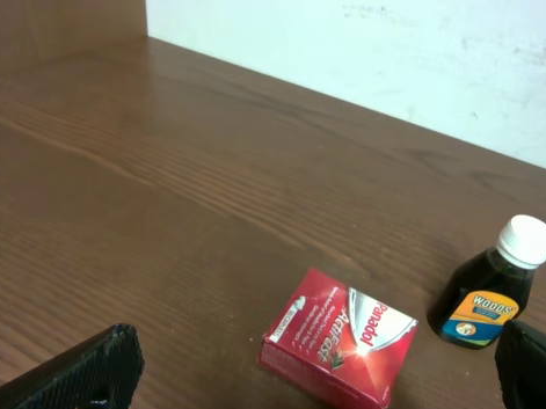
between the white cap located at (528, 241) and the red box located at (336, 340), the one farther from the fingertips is the white cap.
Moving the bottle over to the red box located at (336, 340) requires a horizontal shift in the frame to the left.
